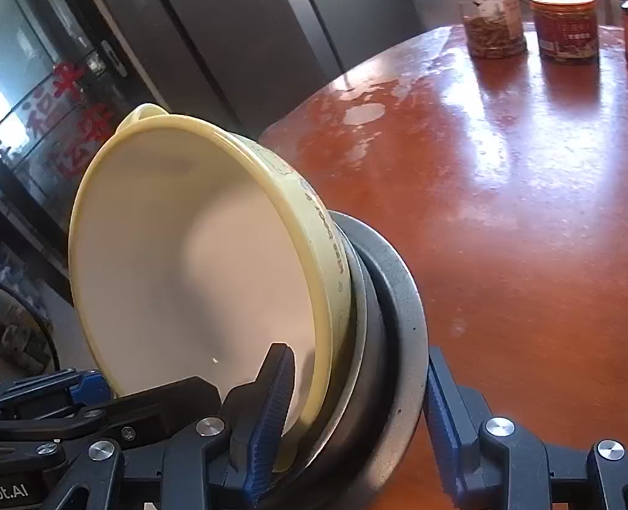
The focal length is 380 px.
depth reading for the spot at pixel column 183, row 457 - 69 millimetres
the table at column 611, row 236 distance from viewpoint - 216 millimetres
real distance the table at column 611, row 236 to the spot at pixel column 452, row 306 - 137 millimetres
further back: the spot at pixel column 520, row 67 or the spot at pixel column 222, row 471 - The spot at pixel column 520, row 67
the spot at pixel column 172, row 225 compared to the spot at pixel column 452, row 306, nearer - The spot at pixel column 172, row 225
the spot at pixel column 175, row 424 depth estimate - 120 millimetres
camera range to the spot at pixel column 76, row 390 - 155 millimetres
